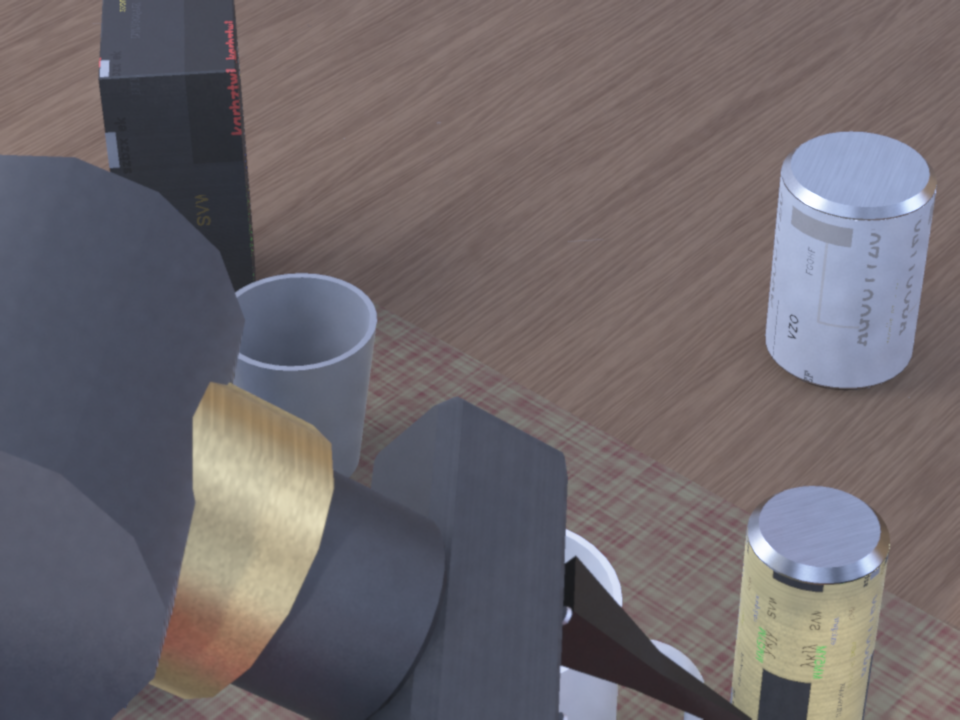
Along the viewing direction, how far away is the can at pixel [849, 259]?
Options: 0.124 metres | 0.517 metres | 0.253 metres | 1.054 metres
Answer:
1.054 metres
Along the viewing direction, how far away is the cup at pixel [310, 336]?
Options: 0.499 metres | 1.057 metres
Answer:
1.057 metres
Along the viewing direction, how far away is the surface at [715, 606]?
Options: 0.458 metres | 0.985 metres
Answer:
0.985 metres
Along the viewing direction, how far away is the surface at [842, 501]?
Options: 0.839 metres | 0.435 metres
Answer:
0.839 metres
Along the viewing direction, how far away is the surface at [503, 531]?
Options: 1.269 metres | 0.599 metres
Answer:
0.599 metres
